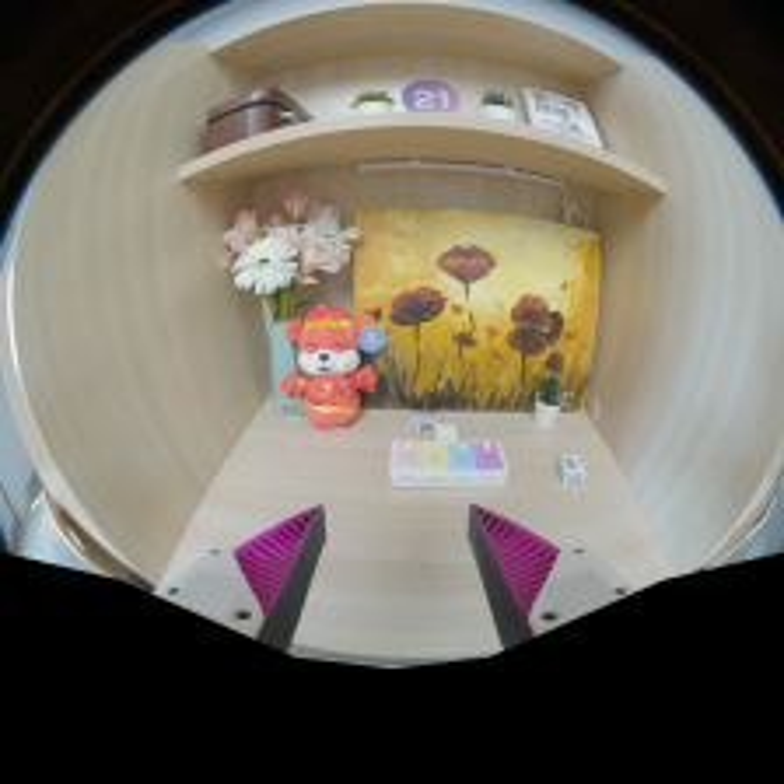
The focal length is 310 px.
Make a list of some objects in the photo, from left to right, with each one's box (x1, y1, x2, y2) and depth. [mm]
pink and white flower: [217, 210, 262, 270]; 425 mm
pink and white flower: [266, 206, 290, 228]; 466 mm
pink and white flower: [266, 224, 304, 252]; 429 mm
blue flower vase: [270, 322, 304, 416]; 547 mm
red plush toy: [280, 304, 385, 430]; 538 mm
pink and white flower: [284, 189, 308, 224]; 430 mm
pink and white flower: [301, 234, 343, 276]; 468 mm
pink and white flower: [304, 200, 326, 224]; 475 mm
poppy flower painting: [354, 206, 598, 410]; 534 mm
white pill organizer box: [388, 441, 508, 486]; 448 mm
potted plant: [536, 354, 564, 427]; 535 mm
small white box: [556, 455, 588, 486]; 426 mm

